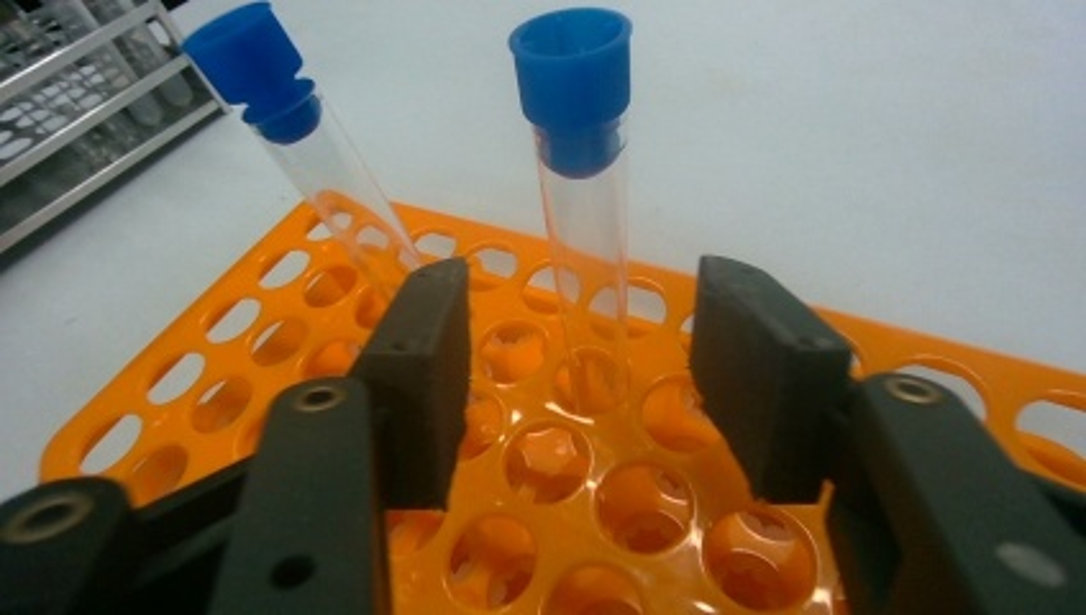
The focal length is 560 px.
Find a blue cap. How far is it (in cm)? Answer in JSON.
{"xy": [242, 52], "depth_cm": 8.9}
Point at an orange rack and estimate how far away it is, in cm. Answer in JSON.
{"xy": [605, 518], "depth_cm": 11.3}
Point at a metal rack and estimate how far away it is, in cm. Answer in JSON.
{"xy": [49, 175], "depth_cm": 31.2}
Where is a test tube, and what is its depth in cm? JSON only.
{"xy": [572, 44], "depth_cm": 7.7}
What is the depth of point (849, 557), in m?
0.067
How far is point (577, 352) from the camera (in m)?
0.123
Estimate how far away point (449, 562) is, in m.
0.112
